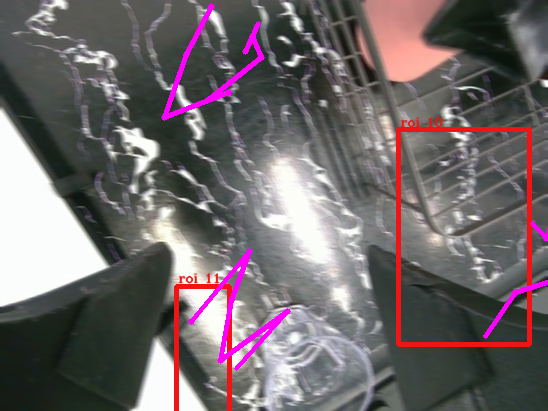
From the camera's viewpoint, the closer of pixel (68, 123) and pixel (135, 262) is pixel (135, 262).
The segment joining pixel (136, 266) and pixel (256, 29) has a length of 0.267 m.
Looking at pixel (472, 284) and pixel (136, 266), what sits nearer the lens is pixel (136, 266).
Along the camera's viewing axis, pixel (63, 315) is 0.072 m out.
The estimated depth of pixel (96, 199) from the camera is 0.289 m.
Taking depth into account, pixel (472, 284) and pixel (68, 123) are 0.438 m apart.
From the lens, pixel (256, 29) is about 0.303 m away.
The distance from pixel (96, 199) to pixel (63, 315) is 0.245 m.
